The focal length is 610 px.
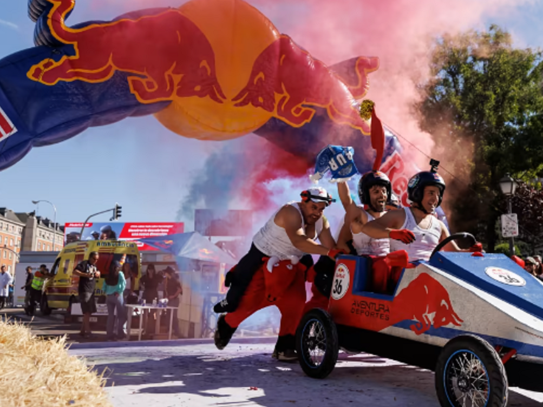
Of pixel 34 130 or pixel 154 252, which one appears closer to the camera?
pixel 34 130

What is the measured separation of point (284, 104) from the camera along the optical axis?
10022 millimetres

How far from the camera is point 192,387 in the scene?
16.5 feet

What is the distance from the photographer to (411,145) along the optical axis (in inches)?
453

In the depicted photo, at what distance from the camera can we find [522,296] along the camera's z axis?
395 cm

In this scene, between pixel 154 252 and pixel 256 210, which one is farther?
pixel 154 252

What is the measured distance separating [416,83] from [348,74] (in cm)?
416

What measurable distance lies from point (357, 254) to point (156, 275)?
8.46 metres

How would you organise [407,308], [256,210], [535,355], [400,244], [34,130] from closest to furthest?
[535,355] < [407,308] < [400,244] < [34,130] < [256,210]

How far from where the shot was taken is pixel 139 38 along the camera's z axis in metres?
9.31

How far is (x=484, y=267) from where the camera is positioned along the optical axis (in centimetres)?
425

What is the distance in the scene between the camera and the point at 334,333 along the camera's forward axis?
5.15m

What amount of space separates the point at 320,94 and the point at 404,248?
5.28 m

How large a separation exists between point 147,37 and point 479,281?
687 centimetres

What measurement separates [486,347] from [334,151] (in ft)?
20.5

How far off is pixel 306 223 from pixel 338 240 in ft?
1.40

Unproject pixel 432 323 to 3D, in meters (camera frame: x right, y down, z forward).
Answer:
(1.16, 0.86, 4.29)

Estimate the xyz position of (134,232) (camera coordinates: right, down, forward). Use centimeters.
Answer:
(-426, 91, 2001)

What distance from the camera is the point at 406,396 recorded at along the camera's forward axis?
14.9 ft

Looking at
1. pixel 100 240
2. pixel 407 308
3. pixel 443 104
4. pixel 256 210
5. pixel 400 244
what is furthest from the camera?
pixel 443 104

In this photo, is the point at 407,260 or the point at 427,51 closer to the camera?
the point at 407,260

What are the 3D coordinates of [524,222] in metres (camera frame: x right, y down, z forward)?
(10.56, 0.82, 24.44)

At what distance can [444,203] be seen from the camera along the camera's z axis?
15552mm
